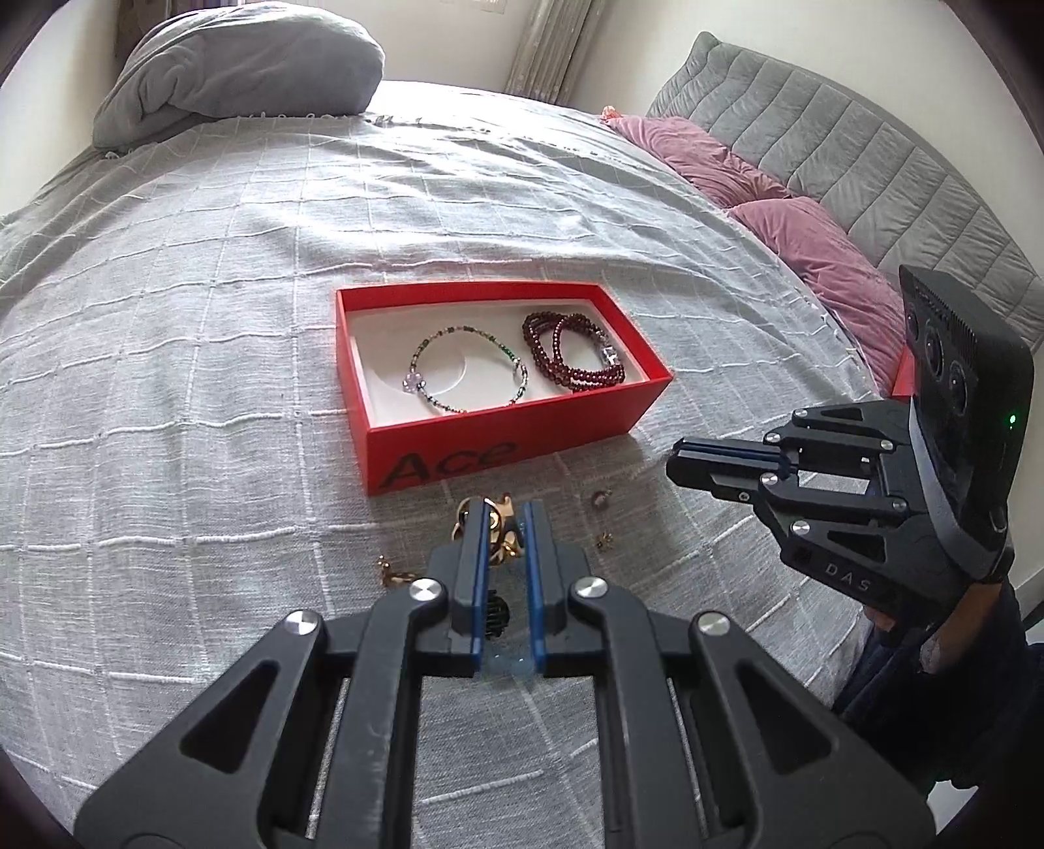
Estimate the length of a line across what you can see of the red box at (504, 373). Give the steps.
Actual size ≈ 10.7 cm
Opposite edges: (483, 281), (524, 458)
Size in pixels = sqrt((524 - 483)^2 + (458 - 281)^2) = 182 px
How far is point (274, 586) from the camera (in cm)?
15.0
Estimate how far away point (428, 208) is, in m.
0.382
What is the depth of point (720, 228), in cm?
67.5
